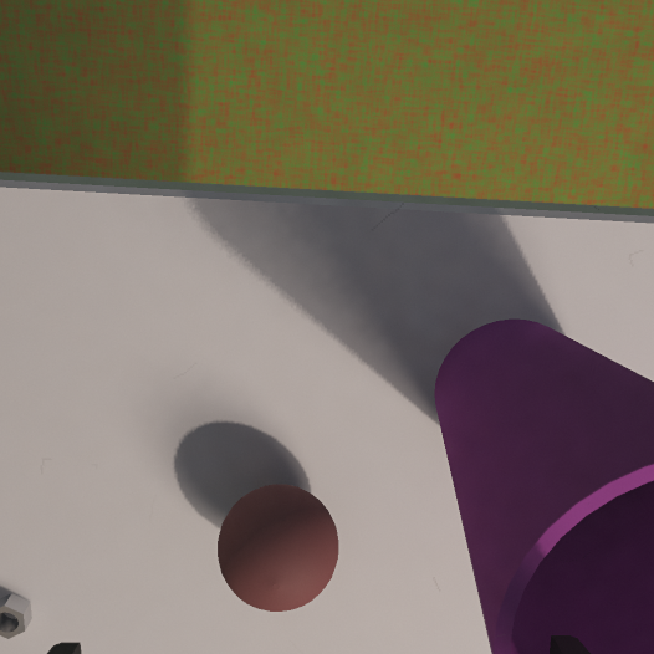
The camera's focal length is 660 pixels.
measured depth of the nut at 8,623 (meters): 0.244
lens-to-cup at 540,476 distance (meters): 0.124
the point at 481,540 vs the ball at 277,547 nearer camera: point at 481,540
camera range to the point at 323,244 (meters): 0.209
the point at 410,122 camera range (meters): 0.989
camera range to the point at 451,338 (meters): 0.220
